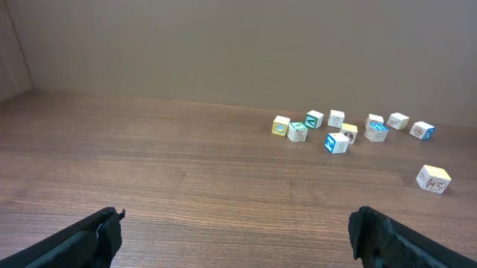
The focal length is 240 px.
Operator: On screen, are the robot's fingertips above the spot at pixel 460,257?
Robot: Yes.
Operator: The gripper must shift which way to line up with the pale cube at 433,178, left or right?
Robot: Right.
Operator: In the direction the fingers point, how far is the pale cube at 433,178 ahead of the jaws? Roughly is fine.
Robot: ~24 cm.
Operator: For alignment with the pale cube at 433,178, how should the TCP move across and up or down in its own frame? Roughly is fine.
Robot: 31 cm to the right and 16 cm down.
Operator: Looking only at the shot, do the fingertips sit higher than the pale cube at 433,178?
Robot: No.
